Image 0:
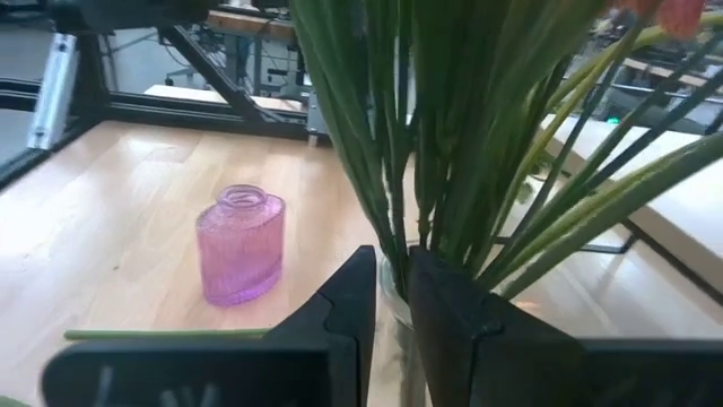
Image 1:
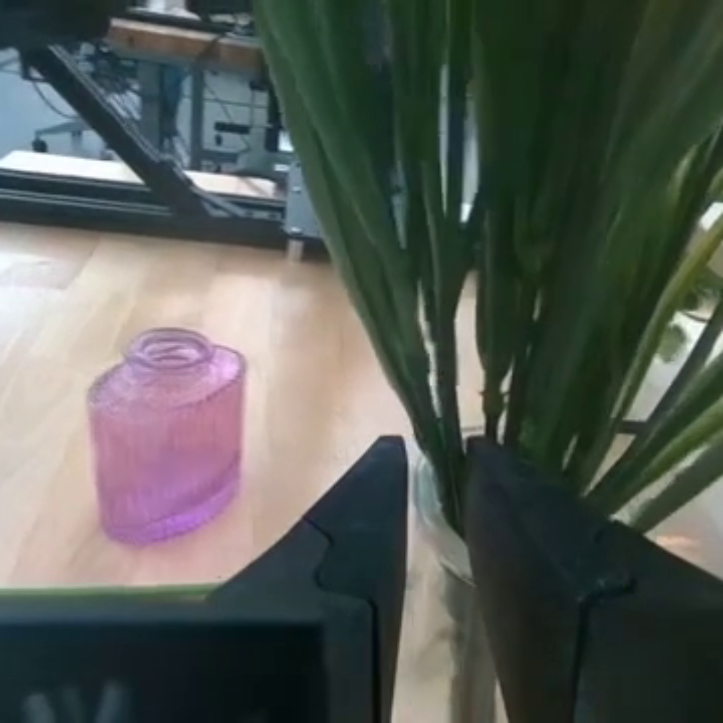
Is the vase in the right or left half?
left
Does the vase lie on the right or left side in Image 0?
left
